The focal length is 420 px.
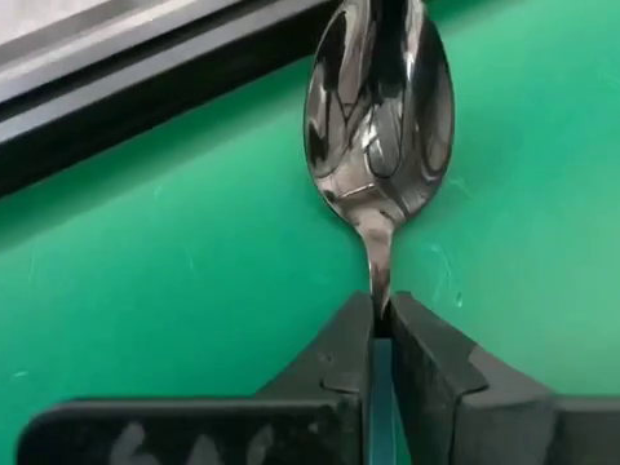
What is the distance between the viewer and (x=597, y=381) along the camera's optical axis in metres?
0.10

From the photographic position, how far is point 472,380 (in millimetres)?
60

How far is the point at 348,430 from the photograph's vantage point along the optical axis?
3.5cm

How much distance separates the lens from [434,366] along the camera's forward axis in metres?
0.07

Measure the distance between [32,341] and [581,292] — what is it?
14.8 centimetres

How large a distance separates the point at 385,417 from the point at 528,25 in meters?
0.13

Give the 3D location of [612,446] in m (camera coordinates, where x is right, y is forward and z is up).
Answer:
(0.026, 0.034, -0.019)

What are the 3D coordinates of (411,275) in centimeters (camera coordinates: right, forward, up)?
(2.8, 11.2, -1.2)

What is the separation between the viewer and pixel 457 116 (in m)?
0.13

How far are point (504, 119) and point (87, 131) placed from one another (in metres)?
0.13

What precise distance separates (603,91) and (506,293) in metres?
0.08

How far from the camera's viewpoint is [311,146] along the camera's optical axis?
0.11 metres

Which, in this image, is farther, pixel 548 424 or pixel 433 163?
pixel 433 163

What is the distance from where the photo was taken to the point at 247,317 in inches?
4.46

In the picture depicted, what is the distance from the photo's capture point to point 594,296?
0.346 feet

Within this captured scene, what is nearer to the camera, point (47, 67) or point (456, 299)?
point (456, 299)

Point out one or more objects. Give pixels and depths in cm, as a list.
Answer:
- spoon (377,129): 10.8 cm

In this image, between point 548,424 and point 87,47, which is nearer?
point 548,424
